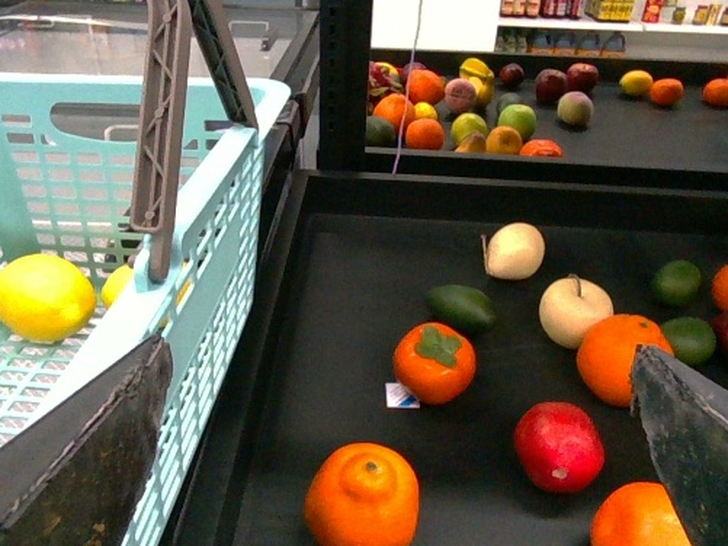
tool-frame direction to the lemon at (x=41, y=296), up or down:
down
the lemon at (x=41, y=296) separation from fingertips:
16.2in
